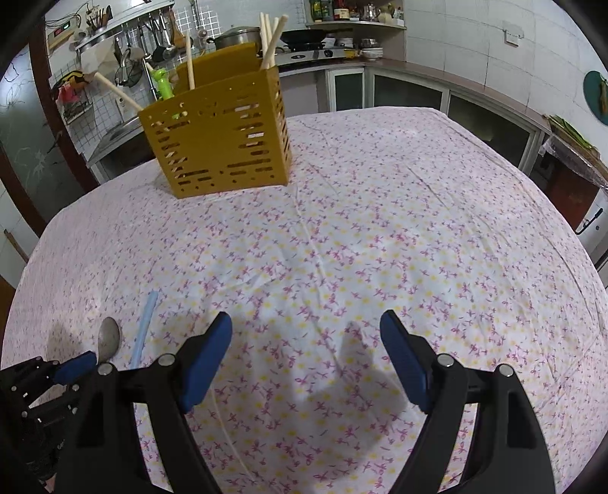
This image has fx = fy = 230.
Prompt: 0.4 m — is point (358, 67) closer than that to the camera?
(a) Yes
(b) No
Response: b

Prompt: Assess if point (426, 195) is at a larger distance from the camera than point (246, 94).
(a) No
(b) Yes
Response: b

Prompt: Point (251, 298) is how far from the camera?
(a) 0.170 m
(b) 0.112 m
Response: a

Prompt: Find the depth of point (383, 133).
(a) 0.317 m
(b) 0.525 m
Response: a

